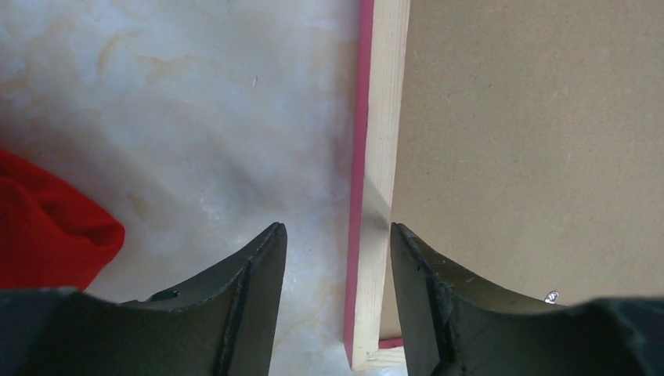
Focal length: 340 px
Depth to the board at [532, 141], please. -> roughly 18 centimetres
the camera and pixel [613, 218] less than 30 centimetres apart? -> yep
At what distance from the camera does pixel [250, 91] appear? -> roughly 14 centimetres
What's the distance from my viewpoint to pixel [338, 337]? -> roughly 20 centimetres
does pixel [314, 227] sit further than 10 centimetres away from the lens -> yep
